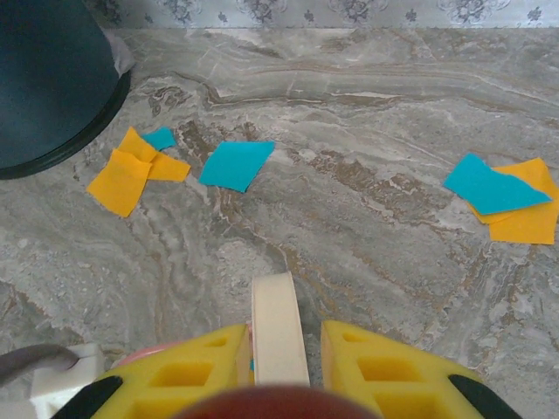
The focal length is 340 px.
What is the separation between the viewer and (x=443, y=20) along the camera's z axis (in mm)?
366

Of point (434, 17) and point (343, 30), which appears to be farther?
point (343, 30)

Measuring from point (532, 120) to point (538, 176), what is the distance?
0.06 metres

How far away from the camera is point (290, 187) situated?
30.7 cm

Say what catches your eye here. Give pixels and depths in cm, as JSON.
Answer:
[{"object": "dark bin", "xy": [44, 78], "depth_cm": 33.3}]

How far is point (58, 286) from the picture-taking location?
30.2 centimetres

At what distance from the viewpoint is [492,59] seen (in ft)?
1.10

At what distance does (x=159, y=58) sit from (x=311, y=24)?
0.20 meters

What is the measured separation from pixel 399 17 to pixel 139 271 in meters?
0.38

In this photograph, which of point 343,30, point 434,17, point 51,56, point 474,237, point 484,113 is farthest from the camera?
point 343,30

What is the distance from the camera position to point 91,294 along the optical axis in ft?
0.96

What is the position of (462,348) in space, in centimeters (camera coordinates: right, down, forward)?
(11.8, 9.0, 22.0)

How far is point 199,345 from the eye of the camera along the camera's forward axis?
3.08 inches

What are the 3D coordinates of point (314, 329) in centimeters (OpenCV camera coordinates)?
(2.4, 8.6, 24.4)

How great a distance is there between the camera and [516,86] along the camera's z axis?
1.032ft

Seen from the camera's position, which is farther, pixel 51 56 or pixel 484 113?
pixel 51 56

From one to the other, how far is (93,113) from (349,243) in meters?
0.32

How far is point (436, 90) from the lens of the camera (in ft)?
1.08
